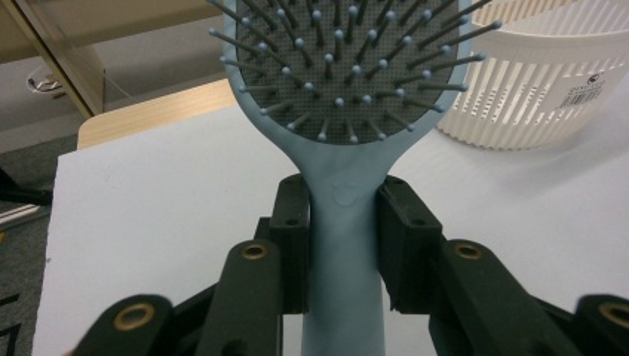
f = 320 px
Q1. Point to a blue hairbrush.
A1. [344, 111]

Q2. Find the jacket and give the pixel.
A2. Not in view

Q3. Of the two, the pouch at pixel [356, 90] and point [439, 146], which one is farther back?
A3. Can't see any pouch

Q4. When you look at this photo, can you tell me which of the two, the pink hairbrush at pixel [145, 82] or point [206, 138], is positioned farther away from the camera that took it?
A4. Can't see any pink hairbrush

